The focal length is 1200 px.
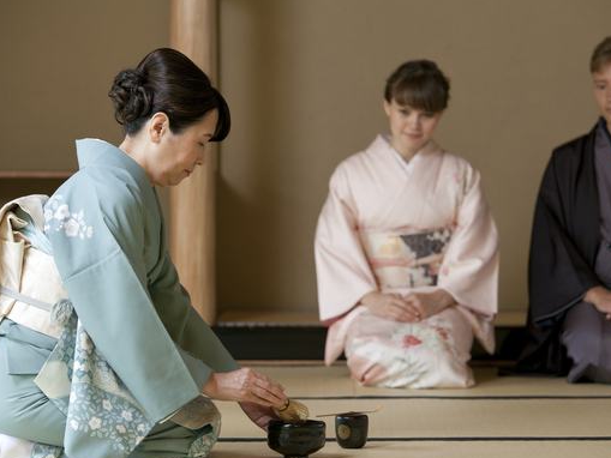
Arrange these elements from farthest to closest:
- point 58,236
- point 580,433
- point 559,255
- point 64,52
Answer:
point 64,52 → point 559,255 → point 580,433 → point 58,236

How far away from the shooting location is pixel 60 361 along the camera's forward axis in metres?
3.17

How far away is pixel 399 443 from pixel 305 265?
2.91m

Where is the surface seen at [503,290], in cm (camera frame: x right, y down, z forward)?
(107, 34, 647)

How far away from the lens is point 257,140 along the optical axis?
6.38 m

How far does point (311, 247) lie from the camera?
6454 mm

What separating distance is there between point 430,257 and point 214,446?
193 cm

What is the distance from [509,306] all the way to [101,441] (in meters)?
3.75

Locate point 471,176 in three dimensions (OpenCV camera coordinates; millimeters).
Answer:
(731, -230, 5268)

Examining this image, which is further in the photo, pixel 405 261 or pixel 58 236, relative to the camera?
pixel 405 261

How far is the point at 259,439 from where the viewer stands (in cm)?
366

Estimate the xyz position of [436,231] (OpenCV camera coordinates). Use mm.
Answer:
(568, 13, 5190)

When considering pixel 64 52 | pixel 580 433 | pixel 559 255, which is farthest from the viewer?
pixel 64 52

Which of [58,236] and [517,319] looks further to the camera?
[517,319]

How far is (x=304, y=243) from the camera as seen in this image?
6.46 meters

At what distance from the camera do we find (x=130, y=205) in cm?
314

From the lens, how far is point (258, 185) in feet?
21.1

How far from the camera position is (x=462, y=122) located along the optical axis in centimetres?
639

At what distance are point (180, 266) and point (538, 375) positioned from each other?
1.74m

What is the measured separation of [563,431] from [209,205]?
2.47 meters

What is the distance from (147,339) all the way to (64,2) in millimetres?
3587

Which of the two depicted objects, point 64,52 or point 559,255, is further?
point 64,52

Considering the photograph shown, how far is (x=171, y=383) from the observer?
10.1ft
